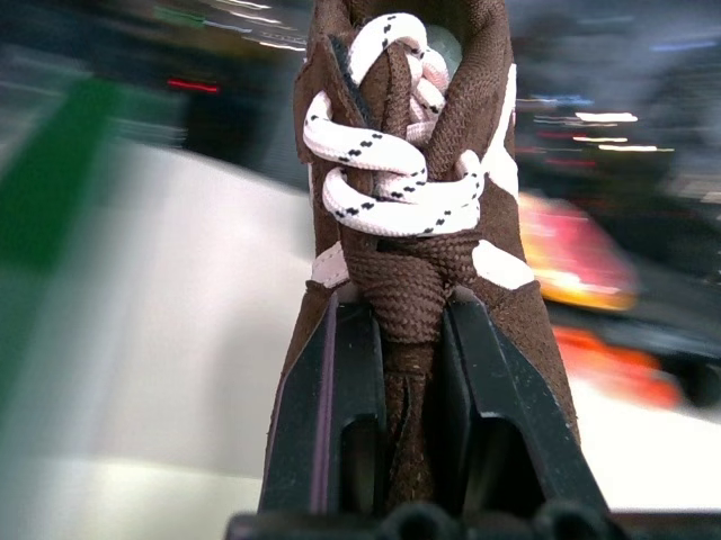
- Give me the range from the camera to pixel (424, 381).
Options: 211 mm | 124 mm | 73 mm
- 73 mm
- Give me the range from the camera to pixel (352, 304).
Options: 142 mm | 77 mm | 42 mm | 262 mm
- 77 mm
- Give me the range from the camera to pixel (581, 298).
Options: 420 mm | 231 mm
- 420 mm
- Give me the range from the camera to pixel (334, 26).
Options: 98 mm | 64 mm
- 98 mm
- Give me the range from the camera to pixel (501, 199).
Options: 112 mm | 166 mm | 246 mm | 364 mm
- 112 mm
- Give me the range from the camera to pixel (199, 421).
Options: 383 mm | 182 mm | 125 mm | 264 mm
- 264 mm
